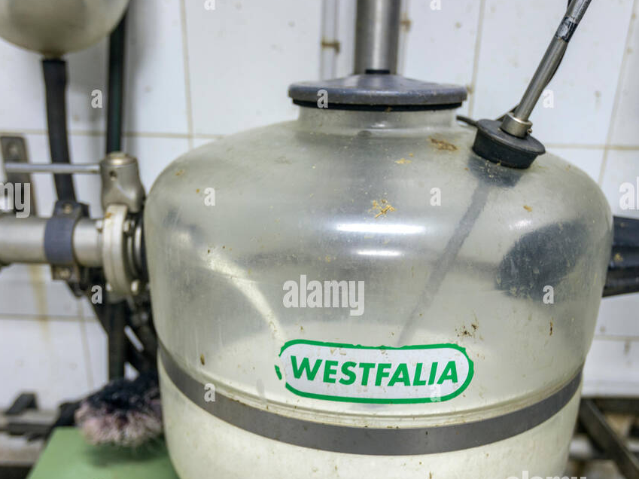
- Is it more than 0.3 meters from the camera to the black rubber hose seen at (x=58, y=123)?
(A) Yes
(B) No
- A
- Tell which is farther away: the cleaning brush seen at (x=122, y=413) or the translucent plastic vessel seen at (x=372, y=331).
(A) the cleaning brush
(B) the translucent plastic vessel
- A
